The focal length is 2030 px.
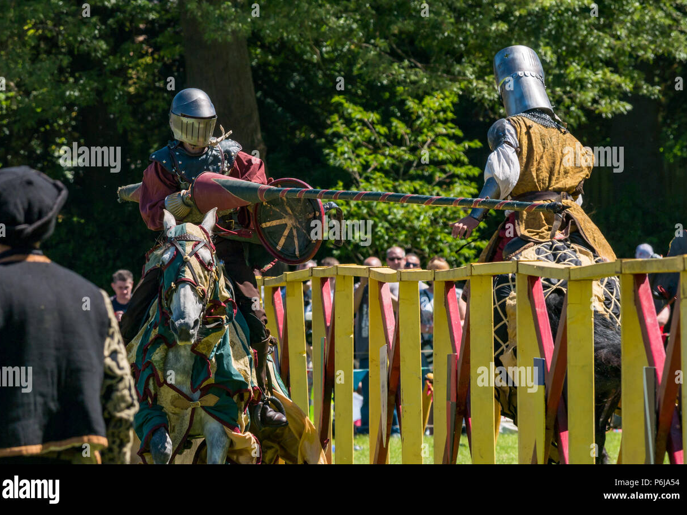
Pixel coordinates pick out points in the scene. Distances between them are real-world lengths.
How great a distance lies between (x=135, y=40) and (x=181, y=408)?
19.8 m

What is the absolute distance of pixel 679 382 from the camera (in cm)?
774

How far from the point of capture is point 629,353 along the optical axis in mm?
8252

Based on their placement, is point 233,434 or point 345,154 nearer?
point 233,434

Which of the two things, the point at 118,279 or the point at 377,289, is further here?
the point at 118,279

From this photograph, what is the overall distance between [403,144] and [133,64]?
4392 millimetres

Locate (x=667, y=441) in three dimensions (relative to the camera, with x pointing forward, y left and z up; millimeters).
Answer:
(7934, -1268, -720)

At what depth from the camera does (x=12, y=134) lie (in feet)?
102

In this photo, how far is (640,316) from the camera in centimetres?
799

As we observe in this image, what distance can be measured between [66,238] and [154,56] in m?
2.99

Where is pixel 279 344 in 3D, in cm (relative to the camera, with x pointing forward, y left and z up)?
(1632, 52, -70)

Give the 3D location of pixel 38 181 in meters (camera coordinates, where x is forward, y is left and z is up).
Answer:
(6.41, 0.96, 0.24)

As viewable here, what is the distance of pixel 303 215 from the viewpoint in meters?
11.3

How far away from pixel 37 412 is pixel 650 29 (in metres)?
23.7

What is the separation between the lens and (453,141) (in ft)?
83.4

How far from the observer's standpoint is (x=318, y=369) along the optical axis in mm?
14677

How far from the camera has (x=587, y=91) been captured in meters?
27.5

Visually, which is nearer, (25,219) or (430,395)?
(25,219)

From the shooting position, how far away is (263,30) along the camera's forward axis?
2508 cm

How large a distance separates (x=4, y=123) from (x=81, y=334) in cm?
2473

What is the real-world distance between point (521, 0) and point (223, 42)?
4001 millimetres
